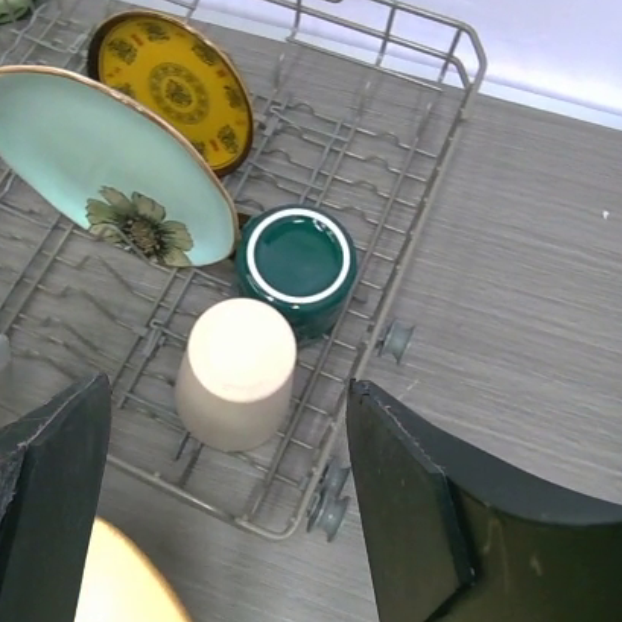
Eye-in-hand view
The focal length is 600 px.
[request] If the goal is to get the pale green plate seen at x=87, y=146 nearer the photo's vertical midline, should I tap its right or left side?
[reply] left
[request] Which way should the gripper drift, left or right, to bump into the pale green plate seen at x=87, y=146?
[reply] left
